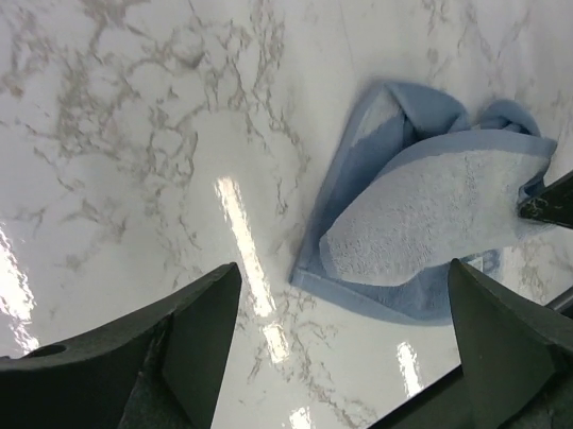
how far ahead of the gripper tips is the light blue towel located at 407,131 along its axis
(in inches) Estimated 7.1 inches.
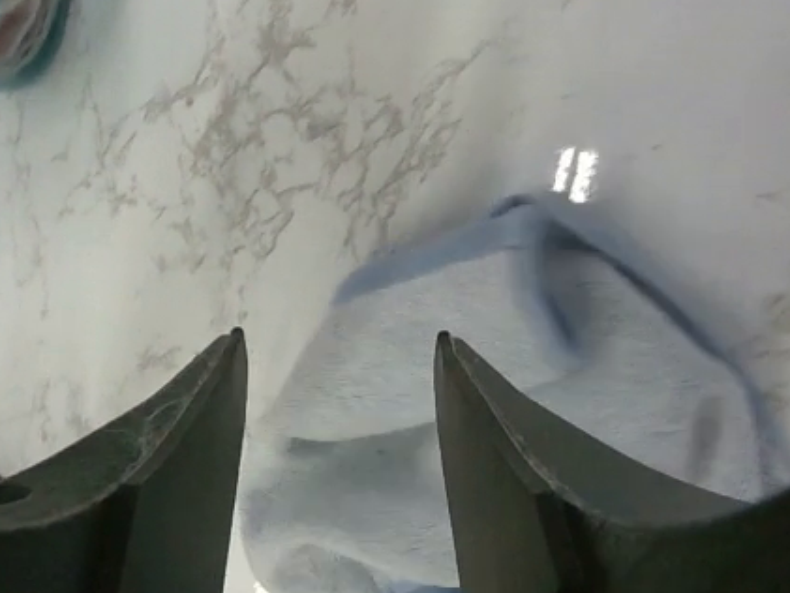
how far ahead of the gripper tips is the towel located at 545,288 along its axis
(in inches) Estimated 2.4 inches.
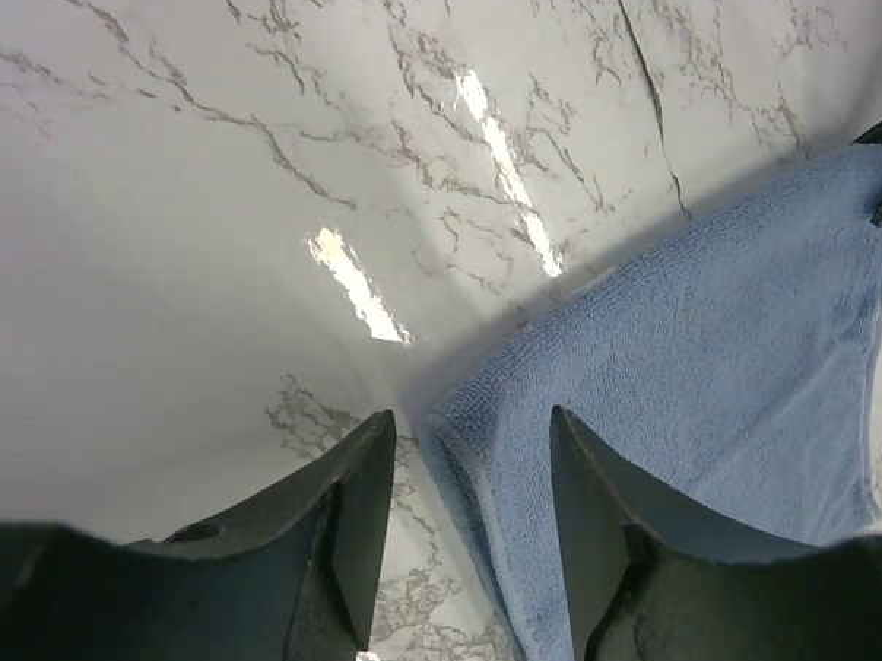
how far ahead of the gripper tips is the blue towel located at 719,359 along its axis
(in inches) Estimated 2.4 inches.
